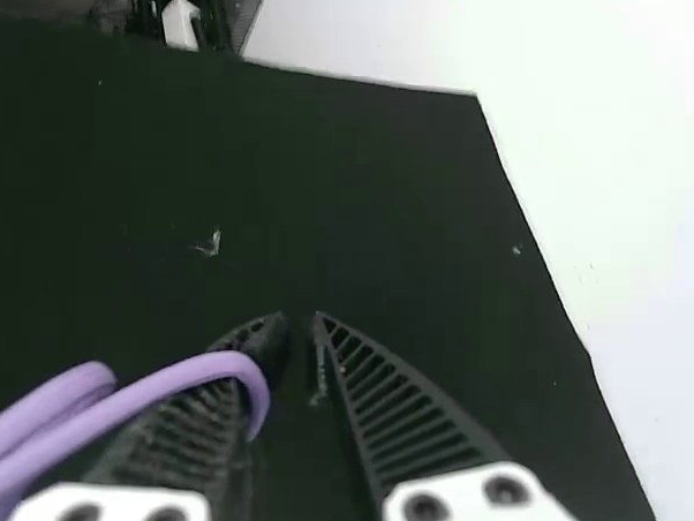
Ranking point (315,53) and point (547,99) by distance from the camera, which comes out farther? Use a full sentence.
Answer:
Given point (315,53) and point (547,99), the farther one from the lens is point (315,53).
Out of point (624,174) and point (513,179), which is closer in? Use a full sentence.
Answer:
Of point (624,174) and point (513,179), the camera is closer to point (624,174).
What's the camera depth reading for point (440,1) in cm? Use a full sentence.
Answer:
From the lens, point (440,1) is about 56.1cm away.
How much distance separates the camera from point (627,197) in cm? Use a full sentence.
Answer:
The camera sees point (627,197) at a depth of 39.5cm.
What distance is there between point (547,99) and point (77,291) in cm? Use a full sentence.
Answer:
Taking depth into account, point (547,99) and point (77,291) are 39.2cm apart.
depth from camera for point (77,291)
In cm, please. Use a full sentence.
Answer:
In this image, the depth of point (77,291) is roughly 27.5cm.
Tell me how far it is between point (315,53) and point (513,179). In cm, please. Use a full sentence.
Answer:
A straight line from point (315,53) to point (513,179) would be 44.8cm long.
